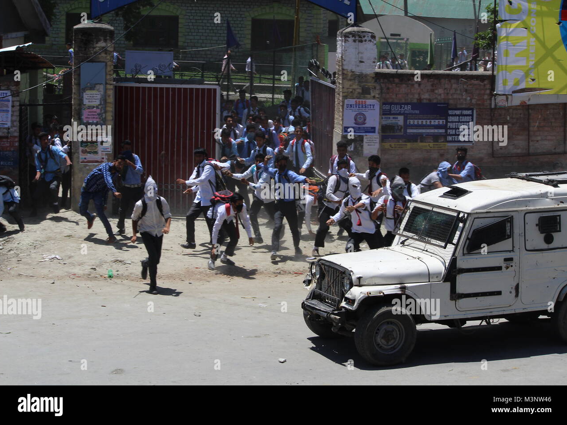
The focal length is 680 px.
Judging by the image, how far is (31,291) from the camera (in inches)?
394

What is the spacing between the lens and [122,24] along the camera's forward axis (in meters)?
34.4

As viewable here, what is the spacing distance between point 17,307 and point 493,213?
6225mm

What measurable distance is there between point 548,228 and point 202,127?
28.6 ft

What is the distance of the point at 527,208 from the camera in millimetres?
7605

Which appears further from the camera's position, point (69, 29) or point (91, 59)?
point (69, 29)

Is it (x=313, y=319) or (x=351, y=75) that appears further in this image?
(x=351, y=75)

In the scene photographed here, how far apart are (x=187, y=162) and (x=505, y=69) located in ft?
24.8

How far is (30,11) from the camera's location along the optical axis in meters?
18.3

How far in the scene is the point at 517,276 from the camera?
7547 mm

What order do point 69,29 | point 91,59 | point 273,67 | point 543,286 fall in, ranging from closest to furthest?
point 543,286 < point 91,59 < point 273,67 < point 69,29

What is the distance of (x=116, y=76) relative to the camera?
16006 millimetres

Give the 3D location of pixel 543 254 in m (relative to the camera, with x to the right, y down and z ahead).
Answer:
(2.92, 0.47, 7.67)

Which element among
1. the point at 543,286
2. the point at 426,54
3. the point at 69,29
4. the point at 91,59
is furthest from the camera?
the point at 69,29

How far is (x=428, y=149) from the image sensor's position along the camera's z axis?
15510mm

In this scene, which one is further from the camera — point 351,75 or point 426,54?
point 426,54

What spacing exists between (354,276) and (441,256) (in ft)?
3.45

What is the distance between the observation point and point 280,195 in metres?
11.7

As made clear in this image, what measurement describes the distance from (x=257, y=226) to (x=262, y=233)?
0.67 metres

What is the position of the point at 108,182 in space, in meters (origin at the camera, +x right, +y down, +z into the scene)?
(-3.15, -0.55, 12.26)

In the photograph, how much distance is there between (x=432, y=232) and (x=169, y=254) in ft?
18.5

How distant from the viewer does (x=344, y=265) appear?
7393 millimetres
